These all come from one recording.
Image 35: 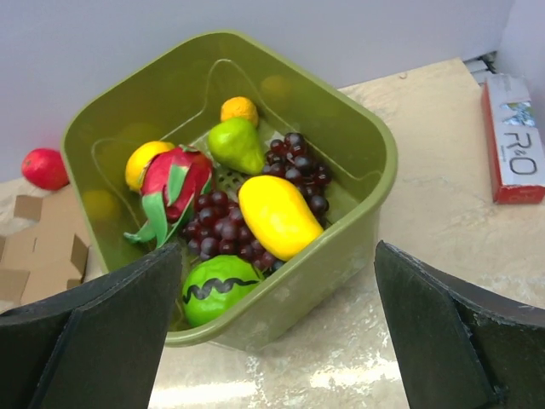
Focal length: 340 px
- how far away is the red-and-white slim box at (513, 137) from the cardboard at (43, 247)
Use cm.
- I get 71.7 centimeters.
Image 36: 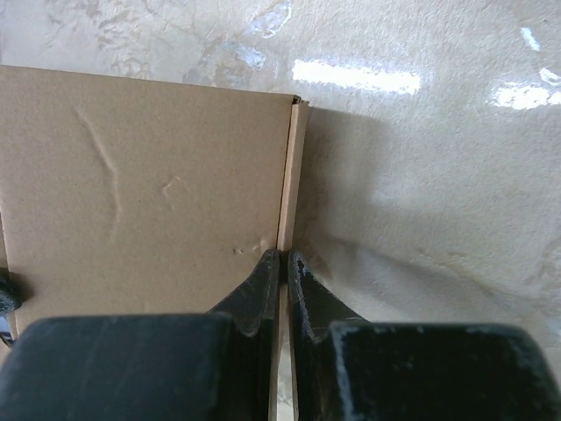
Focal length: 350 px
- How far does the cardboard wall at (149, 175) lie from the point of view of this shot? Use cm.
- It's 13.5 centimeters away.
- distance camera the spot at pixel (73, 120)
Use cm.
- Looks like 12.7 centimeters.
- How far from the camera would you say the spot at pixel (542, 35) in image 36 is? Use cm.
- That's 11.7 centimeters.
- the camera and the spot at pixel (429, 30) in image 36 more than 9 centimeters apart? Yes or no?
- Yes.
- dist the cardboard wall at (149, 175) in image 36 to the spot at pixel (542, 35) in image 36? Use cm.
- Roughly 15.0 centimeters in a straight line.
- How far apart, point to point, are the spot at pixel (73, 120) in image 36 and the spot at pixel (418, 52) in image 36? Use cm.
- They're about 13.7 centimeters apart.
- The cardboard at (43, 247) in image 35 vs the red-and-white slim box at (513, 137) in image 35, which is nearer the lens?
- The red-and-white slim box sits closer.
